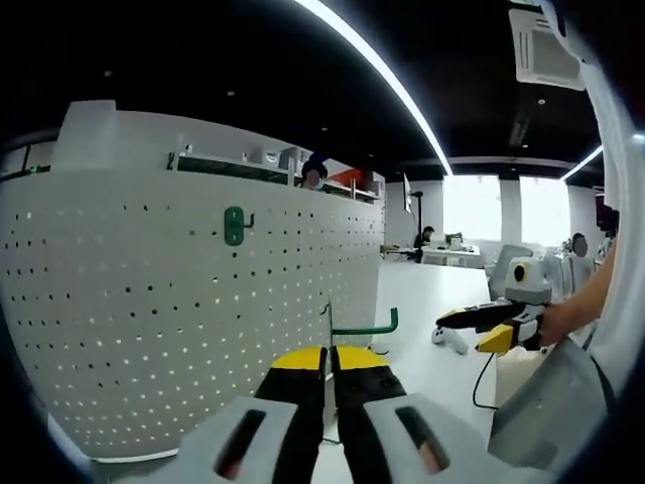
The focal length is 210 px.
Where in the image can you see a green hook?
(365,331)

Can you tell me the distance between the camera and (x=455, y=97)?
2.069 meters

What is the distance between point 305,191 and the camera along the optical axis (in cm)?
31.3

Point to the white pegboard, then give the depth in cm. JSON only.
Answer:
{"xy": [151, 303], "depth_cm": 15.5}

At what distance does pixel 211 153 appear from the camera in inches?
88.35

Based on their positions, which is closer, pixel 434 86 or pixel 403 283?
pixel 403 283

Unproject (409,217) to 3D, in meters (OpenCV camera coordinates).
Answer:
(2.045, -0.700, 4.860)

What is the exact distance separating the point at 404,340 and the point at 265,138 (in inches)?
125.33

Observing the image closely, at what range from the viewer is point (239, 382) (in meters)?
0.235

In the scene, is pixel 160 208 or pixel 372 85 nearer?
pixel 160 208

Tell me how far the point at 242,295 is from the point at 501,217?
19.114 ft

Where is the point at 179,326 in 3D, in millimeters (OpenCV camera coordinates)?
(-157, 86, 179)

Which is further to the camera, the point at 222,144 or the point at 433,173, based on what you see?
the point at 433,173

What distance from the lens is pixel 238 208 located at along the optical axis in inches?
9.06

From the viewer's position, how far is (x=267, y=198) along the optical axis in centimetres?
26.1

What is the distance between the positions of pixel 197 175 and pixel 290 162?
2.592 m

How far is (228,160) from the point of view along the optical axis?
6.755ft

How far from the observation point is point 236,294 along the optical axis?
9.28 inches

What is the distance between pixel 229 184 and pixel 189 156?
2.120m
